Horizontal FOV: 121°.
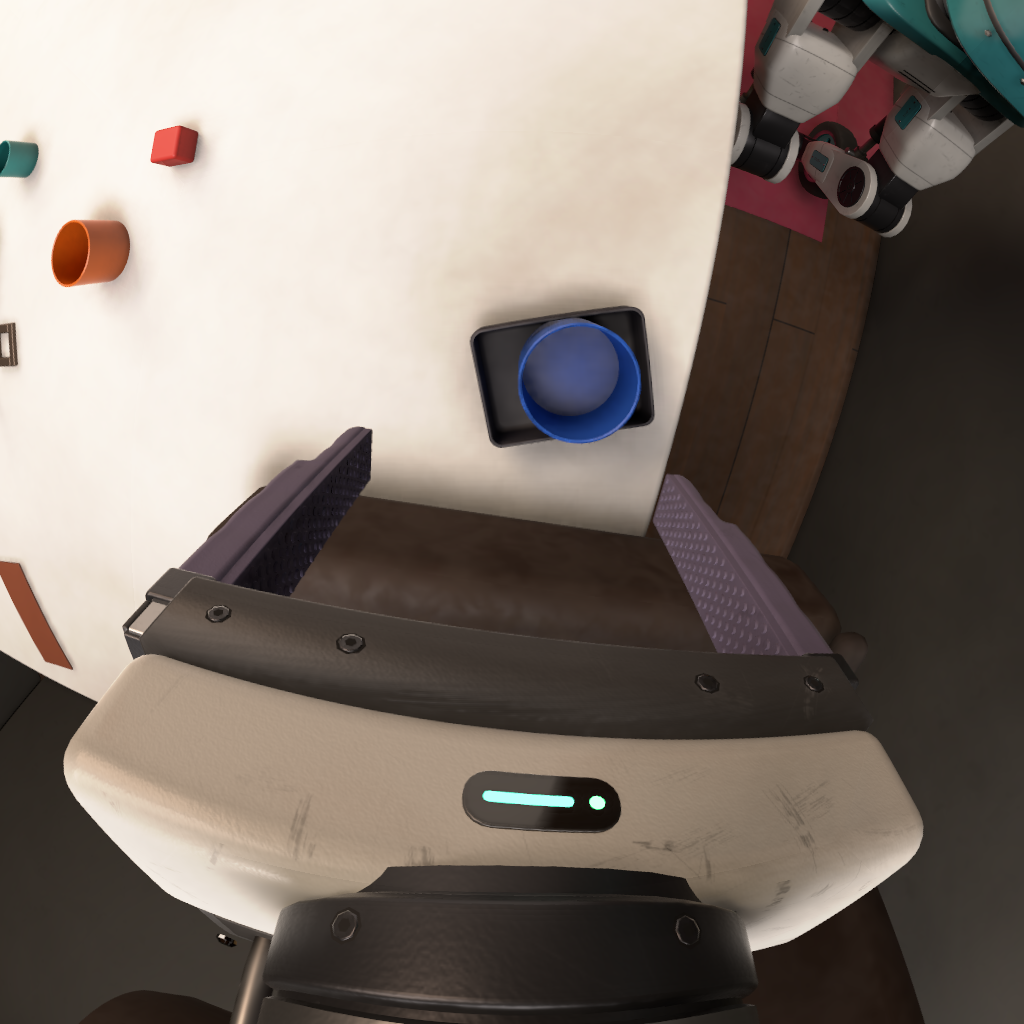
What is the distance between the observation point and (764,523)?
1309 mm

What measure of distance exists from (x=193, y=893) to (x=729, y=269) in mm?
1301

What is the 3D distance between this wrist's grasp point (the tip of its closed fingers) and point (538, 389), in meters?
0.23

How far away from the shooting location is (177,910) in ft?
3.69

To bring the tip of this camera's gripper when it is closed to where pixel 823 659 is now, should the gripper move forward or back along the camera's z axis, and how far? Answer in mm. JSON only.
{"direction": "back", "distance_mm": 126}

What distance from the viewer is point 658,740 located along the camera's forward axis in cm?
6.3

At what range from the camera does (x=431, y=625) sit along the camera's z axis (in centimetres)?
7.8

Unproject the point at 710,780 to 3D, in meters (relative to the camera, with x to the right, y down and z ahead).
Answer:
(0.027, 0.036, 0.055)

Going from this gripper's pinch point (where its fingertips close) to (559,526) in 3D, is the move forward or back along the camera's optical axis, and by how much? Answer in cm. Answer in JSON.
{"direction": "forward", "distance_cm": 23.3}

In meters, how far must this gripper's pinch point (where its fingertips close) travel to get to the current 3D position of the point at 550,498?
0.26

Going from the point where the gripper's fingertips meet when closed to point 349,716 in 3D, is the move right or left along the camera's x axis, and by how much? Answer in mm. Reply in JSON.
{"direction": "left", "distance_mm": 24}

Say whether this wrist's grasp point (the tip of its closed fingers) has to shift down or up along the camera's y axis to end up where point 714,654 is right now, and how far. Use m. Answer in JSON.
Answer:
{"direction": "down", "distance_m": 0.042}

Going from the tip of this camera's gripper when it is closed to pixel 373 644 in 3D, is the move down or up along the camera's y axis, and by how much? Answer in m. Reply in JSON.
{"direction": "down", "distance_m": 0.036}

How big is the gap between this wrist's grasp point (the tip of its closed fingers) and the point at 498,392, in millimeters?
229

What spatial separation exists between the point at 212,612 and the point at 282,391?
0.41 metres

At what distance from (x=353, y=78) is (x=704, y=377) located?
1.05 metres

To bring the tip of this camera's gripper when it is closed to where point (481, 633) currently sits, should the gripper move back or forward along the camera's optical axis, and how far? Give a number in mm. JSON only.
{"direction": "back", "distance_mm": 129}

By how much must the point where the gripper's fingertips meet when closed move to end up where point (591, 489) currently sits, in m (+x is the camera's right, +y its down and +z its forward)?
(0.074, -0.006, 0.253)

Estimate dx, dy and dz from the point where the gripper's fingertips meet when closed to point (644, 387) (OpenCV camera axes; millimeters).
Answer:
(110, -90, 186)

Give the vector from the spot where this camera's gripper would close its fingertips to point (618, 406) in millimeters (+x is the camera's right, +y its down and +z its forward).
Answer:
(83, -69, 169)
